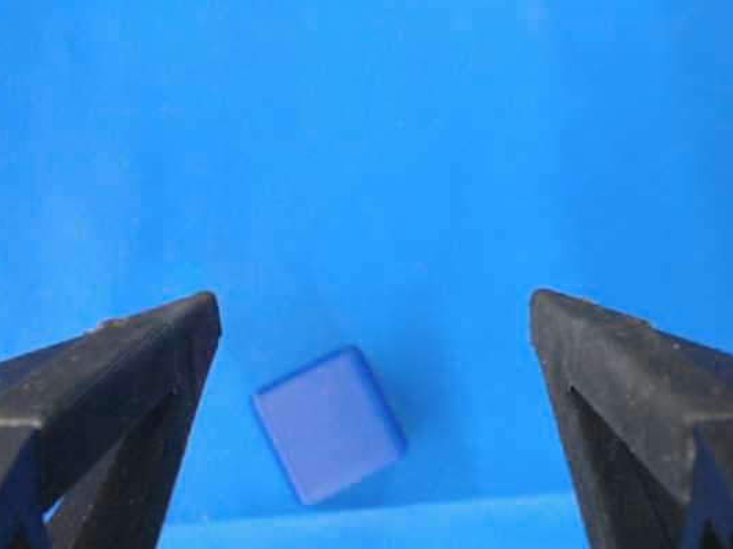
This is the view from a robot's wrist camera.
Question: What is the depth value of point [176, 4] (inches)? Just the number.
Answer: 14.4

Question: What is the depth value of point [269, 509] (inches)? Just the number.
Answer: 13.0

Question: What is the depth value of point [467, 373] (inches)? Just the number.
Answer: 13.6

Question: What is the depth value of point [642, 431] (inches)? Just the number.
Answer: 4.2

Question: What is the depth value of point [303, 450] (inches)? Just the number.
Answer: 11.8

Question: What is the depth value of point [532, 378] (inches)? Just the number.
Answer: 13.6

